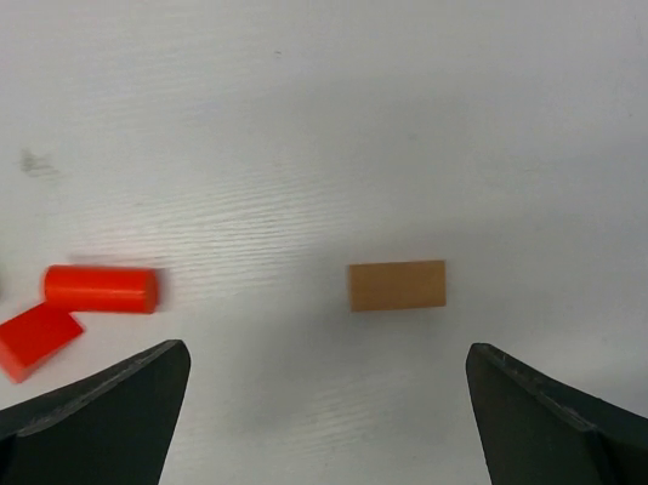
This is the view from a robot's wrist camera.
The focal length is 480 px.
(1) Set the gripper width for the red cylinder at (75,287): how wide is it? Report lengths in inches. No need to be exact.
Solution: 1 in
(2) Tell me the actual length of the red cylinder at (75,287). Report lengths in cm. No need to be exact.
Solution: Roughly 6 cm.
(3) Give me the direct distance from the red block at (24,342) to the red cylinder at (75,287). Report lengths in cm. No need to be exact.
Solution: Close to 4 cm.
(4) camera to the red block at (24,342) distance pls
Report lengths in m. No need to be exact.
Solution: 0.24 m or so.
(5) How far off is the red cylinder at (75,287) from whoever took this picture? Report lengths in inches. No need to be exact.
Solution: Looks like 10 in.
